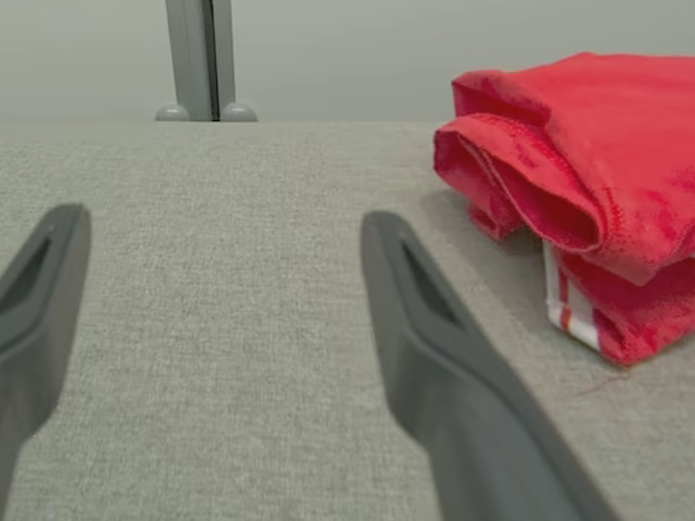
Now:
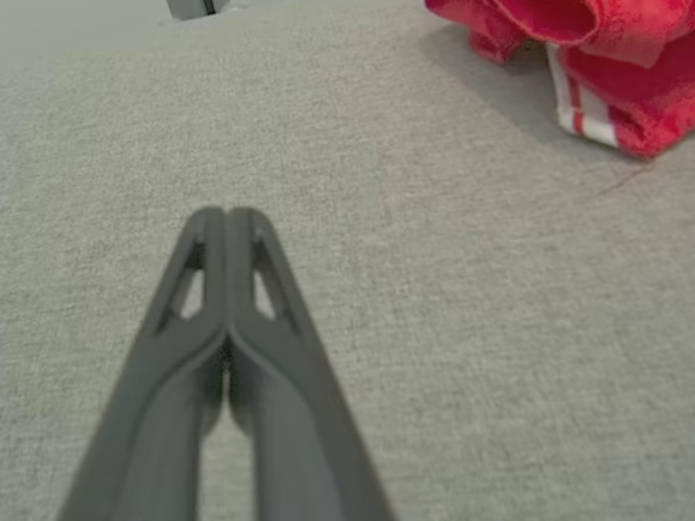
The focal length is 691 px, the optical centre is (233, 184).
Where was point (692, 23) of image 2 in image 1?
[684, 254]
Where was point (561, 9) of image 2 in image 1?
[567, 216]
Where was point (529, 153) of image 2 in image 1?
[515, 338]
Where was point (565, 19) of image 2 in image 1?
[570, 225]
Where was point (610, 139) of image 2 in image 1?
[593, 341]
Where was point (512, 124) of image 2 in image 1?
[502, 305]
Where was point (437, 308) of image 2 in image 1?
[415, 483]
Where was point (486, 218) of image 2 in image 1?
hidden
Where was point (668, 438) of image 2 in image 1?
out of view
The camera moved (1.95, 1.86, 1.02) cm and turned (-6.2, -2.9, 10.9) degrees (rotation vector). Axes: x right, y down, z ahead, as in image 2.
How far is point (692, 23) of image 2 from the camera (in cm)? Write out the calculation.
Match in image 1: (684, 254)
Lens distortion: small
Without the rotation = (684, 254) rotated by (6.2, 2.9, -10.9) degrees = (734, 88)
Disparity in y = 88 - 23 = 65 px
Pixels from centre = 88 - 184 = -96 px
Depth = (focal length × move down - pixels from centre × move ahead) / disparity = (691 × 1.86 - (-96) × 1.02) / 65 = (1285.26 - (-97.92)) / 65 = 1383.18 / 65 = 21.3 cm
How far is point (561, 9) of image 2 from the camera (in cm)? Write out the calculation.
Match in image 1: (567, 216)
Lens distortion: small
Without the rotation = (567, 216) rotated by (6.2, 2.9, -10.9) degrees = (606, 72)
Disparity in y = 72 - 9 = 63 px
Pixels from centre = 72 - 184 = -112 px
Depth = (focal length × move down - pixels from centre × move ahead) / disparity = (691 × 1.86 - (-112) × 1.02) / 63 = (1285.26 - (-114.24)) / 63 = 1399.5 / 63 = 22.2 cm
